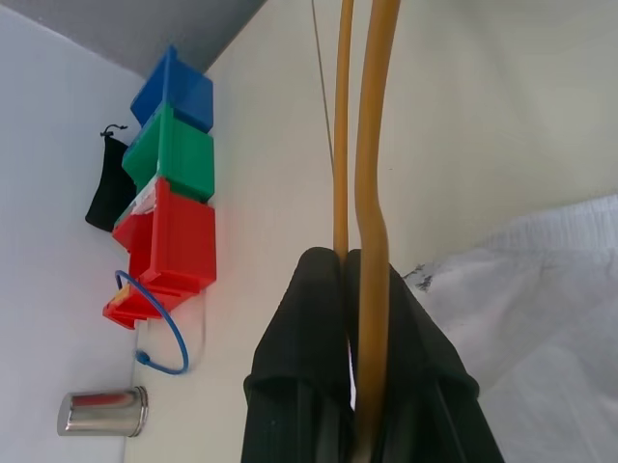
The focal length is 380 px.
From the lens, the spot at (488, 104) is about 237 mm away.
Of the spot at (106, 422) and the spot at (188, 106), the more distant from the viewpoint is the spot at (188, 106).
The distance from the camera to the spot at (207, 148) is 532 mm.
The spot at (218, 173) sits 514 mm from the camera.
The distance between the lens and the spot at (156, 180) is 443 mm.
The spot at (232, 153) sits 500 mm from the camera.
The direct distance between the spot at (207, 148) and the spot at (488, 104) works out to 391 mm.
